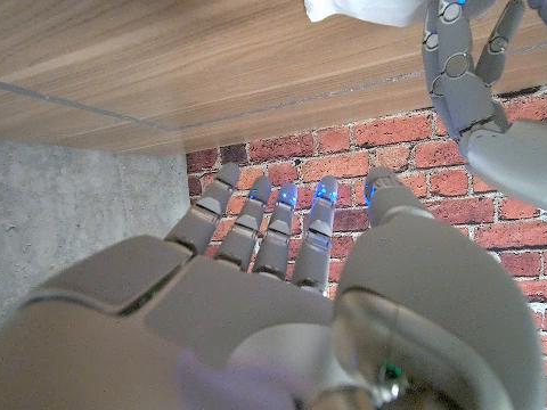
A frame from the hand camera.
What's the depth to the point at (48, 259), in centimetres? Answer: approximately 53.6 cm
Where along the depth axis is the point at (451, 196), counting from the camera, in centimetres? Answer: approximately 61.5 cm
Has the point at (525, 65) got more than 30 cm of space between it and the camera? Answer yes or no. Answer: yes
